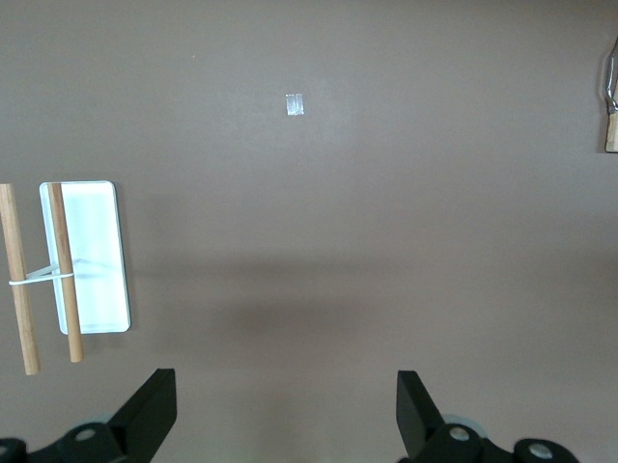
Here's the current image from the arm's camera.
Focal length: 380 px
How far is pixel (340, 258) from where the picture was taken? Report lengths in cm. Around 60.9 centimeters.
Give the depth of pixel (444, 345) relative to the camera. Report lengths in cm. Around 64.6 centimeters.
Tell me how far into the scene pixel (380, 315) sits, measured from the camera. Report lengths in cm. Around 63.0 centimeters.
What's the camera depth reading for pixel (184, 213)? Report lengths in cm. Around 58.1 centimeters.
